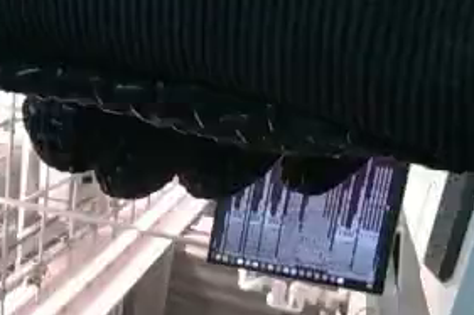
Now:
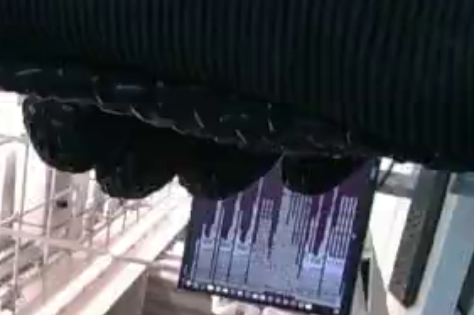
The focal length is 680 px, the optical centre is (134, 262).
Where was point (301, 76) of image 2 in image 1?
on the gripper
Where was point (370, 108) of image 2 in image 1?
on the gripper
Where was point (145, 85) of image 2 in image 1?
on the gripper
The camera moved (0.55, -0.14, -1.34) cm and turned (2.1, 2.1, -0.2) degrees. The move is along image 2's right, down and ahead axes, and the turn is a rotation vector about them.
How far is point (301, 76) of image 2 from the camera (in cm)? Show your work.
Same point in image 1: it moves with the camera, so can't triangulate
Depth ~ 6.2 cm
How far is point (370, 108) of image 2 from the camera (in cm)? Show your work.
Same point in image 1: it moves with the camera, so can't triangulate
Depth ~ 6.0 cm
